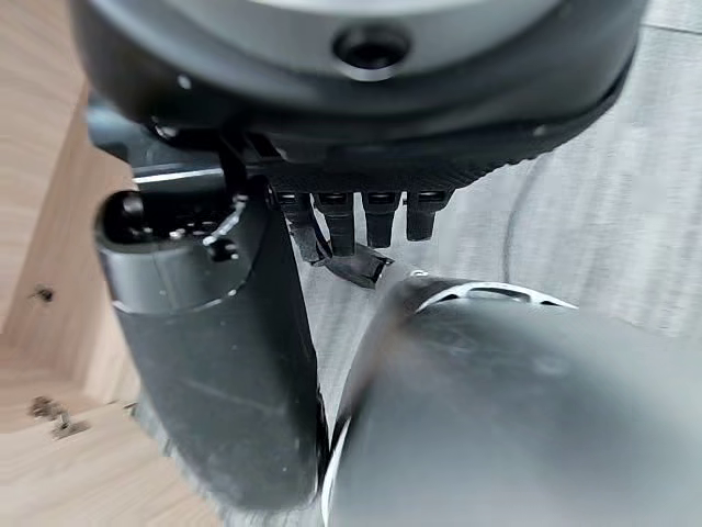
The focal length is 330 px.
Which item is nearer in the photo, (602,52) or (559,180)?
(602,52)

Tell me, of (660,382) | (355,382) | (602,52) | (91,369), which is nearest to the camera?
(602,52)

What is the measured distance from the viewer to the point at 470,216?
1.884 feet

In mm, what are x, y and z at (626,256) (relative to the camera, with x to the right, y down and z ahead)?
(436, -28, 521)

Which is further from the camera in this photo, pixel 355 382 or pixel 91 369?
pixel 91 369

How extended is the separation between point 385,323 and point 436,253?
475 millimetres

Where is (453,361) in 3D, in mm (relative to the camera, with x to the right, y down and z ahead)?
(26, 21, 82)

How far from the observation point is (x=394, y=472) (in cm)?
7.3

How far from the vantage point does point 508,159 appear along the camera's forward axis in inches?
2.56

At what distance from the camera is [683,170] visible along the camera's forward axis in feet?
1.69

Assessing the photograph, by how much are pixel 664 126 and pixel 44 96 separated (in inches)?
43.80

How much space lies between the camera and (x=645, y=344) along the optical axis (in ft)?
0.28

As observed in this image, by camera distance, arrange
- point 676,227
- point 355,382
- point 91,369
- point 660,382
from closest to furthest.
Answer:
point 660,382
point 355,382
point 676,227
point 91,369

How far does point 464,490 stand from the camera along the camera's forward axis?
0.205ft

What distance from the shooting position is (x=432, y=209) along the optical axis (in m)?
0.12

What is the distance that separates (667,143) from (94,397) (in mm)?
1073

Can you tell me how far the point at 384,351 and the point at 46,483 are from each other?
0.64 m

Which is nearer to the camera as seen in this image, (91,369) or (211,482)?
(211,482)

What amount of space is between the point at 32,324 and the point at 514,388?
0.88m

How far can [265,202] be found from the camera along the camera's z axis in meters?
0.07

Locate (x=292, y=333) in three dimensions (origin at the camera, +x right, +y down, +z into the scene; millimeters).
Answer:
(-13, 14, 77)

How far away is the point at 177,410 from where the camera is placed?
0.236ft

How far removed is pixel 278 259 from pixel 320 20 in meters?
0.04
